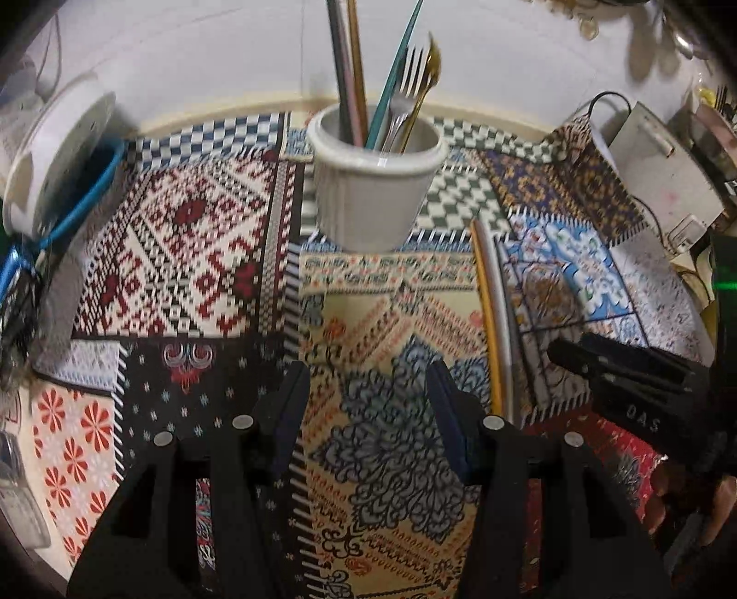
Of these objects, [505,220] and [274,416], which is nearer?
[274,416]

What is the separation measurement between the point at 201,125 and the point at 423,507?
17.21 inches

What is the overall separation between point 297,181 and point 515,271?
0.220m

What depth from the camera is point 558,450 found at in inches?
2.39

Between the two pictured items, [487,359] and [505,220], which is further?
[505,220]

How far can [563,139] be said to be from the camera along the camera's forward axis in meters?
0.308

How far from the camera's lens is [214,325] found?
17.9 cm

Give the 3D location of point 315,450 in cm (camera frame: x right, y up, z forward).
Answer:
(-3.2, -9.2, 15.1)

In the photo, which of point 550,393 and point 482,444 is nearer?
point 482,444

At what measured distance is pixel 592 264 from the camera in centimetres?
25.9

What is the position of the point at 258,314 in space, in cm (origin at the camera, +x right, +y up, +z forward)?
(-7.7, -1.2, 18.7)

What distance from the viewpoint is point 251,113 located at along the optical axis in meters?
0.270

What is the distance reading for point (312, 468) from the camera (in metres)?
0.145

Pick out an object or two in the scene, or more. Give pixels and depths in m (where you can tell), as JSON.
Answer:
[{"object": "white cup", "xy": [373, 184], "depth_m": 0.155}, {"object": "fork", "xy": [406, 83], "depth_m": 0.161}, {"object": "white lidded tub", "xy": [51, 152]}]

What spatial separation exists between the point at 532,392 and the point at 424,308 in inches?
4.28

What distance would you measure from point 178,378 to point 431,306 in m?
0.190

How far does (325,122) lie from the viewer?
0.535 ft

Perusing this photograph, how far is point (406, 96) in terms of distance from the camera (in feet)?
0.548
